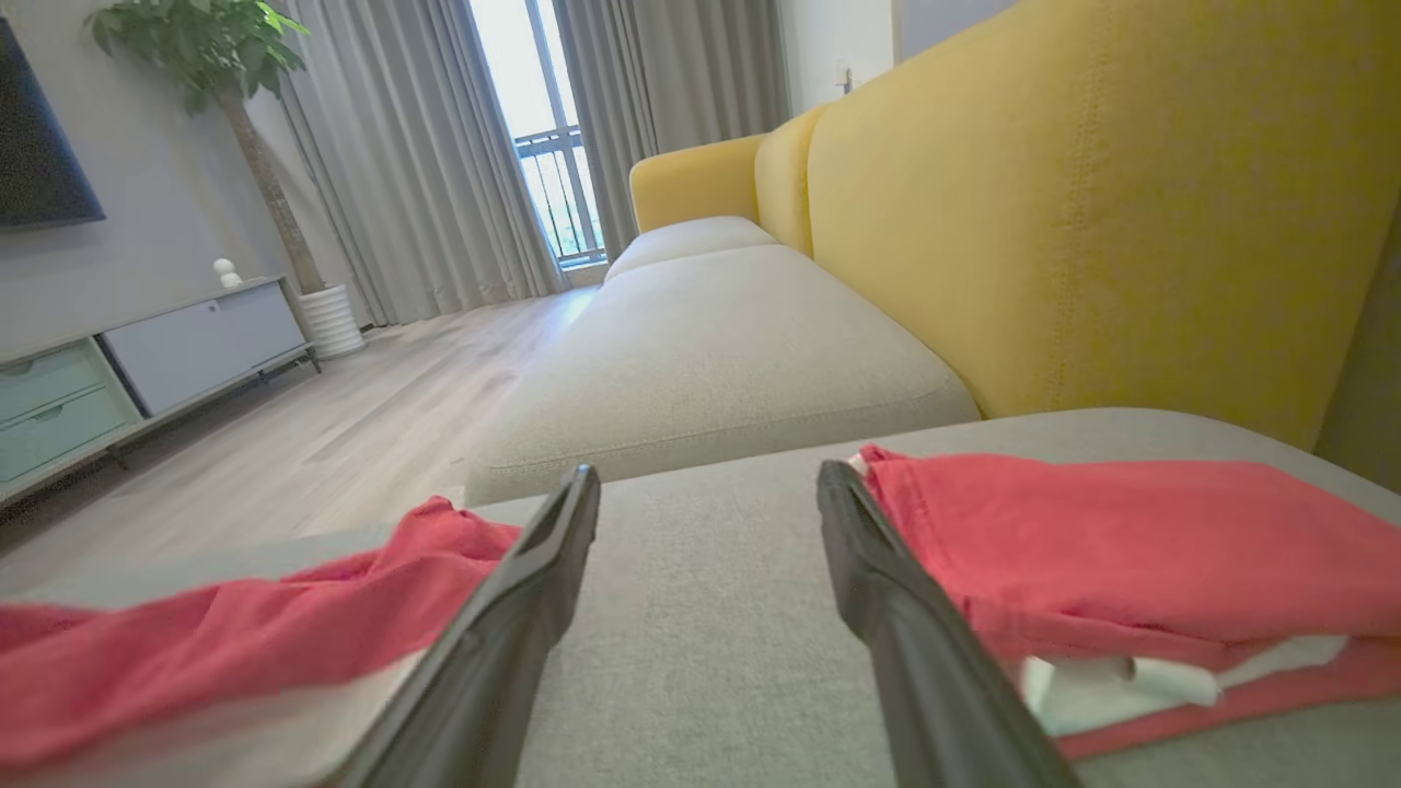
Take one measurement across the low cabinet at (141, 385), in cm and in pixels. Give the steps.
Physical span ≈ 35.9 cm
Edges: (117, 326), (158, 425)
Span in the image = √((158 − 117)² + (425 − 326)²) = 107 px
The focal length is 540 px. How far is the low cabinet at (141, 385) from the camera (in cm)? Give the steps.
Distance = focal length × physical span ÷ span in the image = 540 × 35.9 ÷ 107 = 181.2 cm
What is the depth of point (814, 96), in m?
2.519
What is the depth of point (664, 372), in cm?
63.2
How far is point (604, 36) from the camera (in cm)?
304.7
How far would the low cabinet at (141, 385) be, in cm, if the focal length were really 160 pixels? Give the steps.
Distance = focal length × physical span ÷ span in the image = 160 × 35.9 ÷ 107 = 53.7 cm
